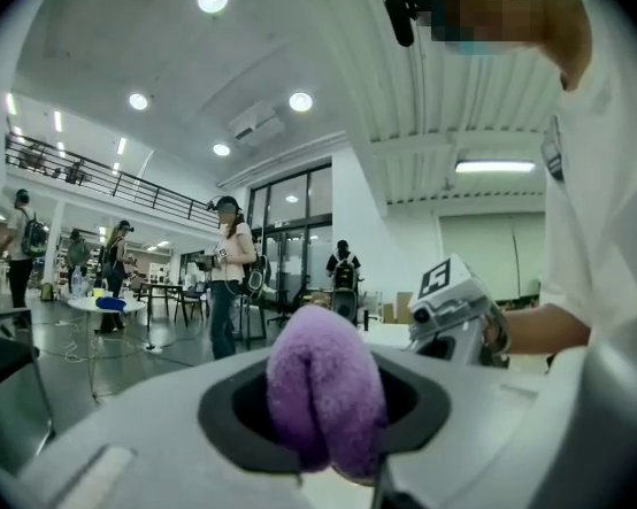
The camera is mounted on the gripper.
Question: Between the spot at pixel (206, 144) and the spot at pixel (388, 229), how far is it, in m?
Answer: 6.29 meters.

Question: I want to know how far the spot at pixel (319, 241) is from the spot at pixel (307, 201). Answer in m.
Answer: 1.35 meters.

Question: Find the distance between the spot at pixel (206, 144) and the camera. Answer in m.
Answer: 4.70 meters.

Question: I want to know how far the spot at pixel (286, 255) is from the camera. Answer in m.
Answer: 5.17 meters.

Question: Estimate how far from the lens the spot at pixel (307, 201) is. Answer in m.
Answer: 5.09 meters.

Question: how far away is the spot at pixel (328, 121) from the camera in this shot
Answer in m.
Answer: 4.12 meters.

